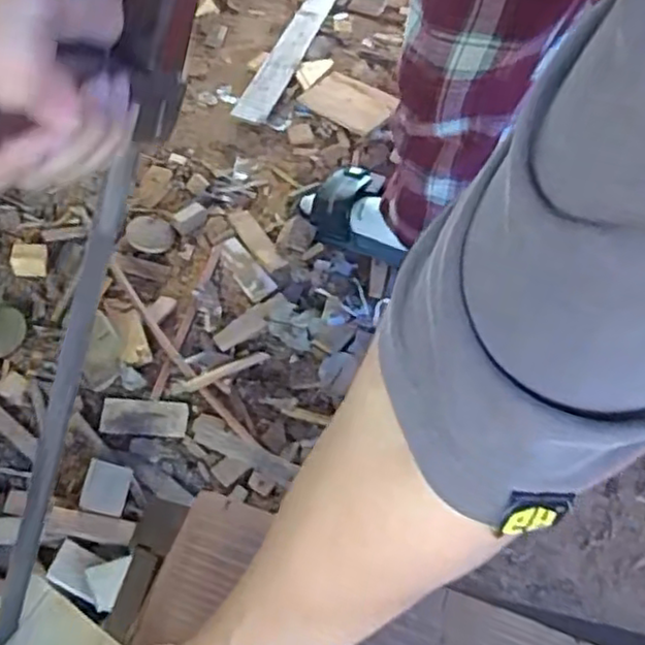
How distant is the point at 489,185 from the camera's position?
0.183m

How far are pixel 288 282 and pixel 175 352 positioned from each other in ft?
0.788

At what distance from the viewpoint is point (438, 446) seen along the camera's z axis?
207mm

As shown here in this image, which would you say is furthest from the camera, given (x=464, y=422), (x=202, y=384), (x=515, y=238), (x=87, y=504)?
(x=202, y=384)

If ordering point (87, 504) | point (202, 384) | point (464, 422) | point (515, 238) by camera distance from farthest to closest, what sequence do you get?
point (202, 384) > point (87, 504) > point (464, 422) > point (515, 238)

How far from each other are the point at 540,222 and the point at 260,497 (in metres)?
0.861

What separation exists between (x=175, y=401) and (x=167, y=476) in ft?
0.364

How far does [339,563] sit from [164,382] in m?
0.803

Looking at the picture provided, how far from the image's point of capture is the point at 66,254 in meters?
1.143

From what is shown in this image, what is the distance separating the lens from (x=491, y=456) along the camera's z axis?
0.194 metres

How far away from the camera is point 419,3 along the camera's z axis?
2.153 feet

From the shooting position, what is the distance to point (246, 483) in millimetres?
972

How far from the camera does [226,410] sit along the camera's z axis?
3.336 feet

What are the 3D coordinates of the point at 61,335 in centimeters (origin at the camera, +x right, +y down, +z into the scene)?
(-42.5, 1.7, 104.7)

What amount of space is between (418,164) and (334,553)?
69.4 cm

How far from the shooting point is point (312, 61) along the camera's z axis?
155.0cm

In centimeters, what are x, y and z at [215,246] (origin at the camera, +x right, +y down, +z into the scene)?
(-19.7, -14.0, 116.7)

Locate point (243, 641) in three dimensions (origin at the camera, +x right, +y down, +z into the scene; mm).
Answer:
(-40, 146, 326)

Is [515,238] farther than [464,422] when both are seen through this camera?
No

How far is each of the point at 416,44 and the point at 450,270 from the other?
1.859 ft

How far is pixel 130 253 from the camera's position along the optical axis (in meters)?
1.150
